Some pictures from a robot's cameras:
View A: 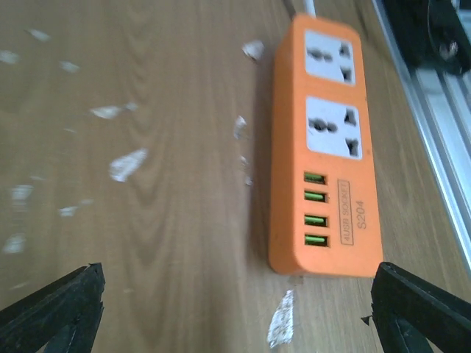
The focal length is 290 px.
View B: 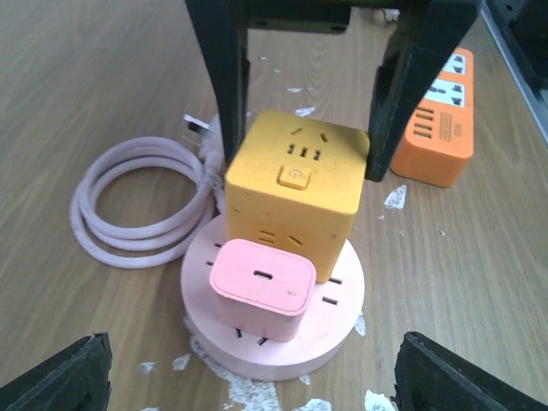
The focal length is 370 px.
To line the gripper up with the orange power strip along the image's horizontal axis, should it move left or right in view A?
Right
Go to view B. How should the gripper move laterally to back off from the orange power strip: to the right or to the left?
Left
